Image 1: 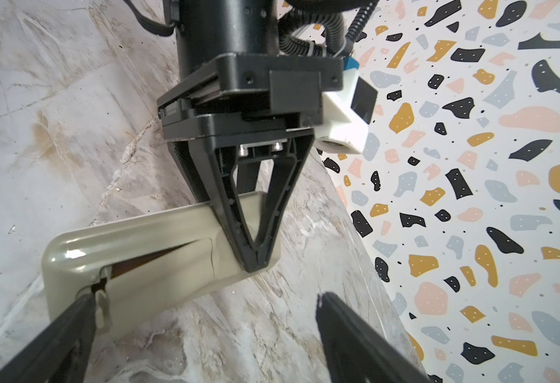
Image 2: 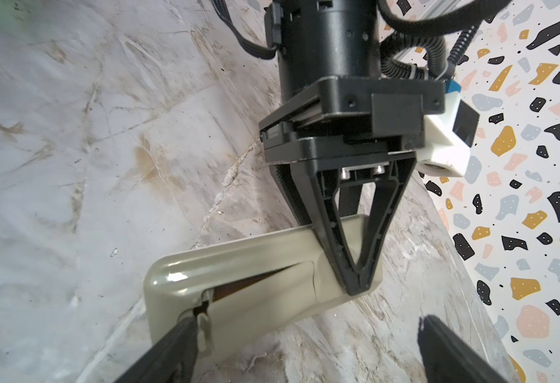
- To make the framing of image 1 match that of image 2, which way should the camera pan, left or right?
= left
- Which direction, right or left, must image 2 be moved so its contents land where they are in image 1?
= left
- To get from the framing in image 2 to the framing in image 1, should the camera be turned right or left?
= right
